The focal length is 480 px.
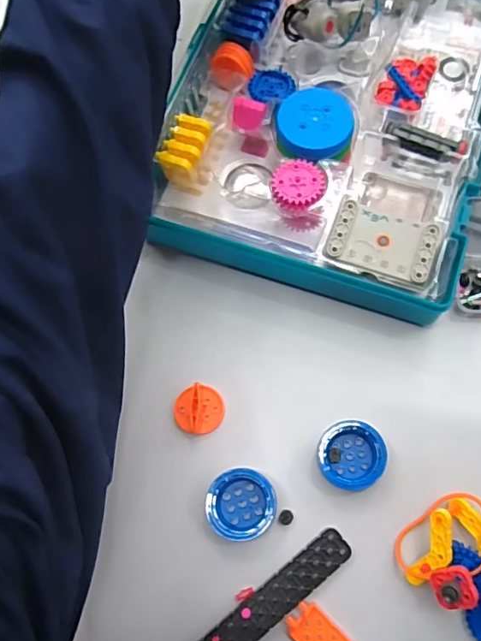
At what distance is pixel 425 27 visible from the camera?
0.485 meters

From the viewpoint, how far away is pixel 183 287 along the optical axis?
39.6 centimetres

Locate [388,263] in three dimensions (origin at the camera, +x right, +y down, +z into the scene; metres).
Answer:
(0.108, -0.040, 0.345)

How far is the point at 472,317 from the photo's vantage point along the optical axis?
36.6 cm

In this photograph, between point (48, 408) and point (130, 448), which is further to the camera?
point (130, 448)

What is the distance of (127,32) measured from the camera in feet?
0.972

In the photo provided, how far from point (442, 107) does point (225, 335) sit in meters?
0.286

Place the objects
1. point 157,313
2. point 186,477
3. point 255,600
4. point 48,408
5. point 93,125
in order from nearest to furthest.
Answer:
1. point 48,408
2. point 93,125
3. point 255,600
4. point 186,477
5. point 157,313

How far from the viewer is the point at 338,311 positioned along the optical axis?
1.254 ft

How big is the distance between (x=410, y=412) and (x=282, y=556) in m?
0.143

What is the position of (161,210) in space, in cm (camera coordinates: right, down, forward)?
(-6.1, -8.6, 40.3)

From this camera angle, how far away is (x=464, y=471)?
0.328 m

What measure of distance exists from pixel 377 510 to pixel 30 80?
33.0 centimetres

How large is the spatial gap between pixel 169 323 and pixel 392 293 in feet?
0.563

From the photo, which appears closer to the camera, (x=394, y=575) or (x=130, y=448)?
(x=394, y=575)

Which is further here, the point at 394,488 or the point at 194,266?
the point at 194,266

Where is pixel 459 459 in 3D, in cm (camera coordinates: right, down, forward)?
(16.2, 10.3, 33.2)

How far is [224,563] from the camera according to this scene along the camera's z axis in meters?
0.325

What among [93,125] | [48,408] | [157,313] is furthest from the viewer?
[157,313]

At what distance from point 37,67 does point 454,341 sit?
1.044 ft

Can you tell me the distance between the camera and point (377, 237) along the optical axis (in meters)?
0.354

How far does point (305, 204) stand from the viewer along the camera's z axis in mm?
368

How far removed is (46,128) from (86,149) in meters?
0.022
